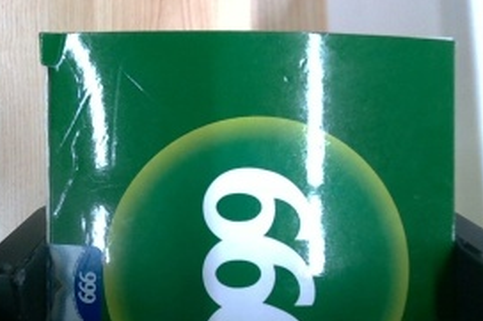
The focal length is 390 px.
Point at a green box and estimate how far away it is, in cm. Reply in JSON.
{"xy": [251, 148], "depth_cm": 7.3}
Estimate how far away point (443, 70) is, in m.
0.07
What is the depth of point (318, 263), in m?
0.07
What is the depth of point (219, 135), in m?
0.07
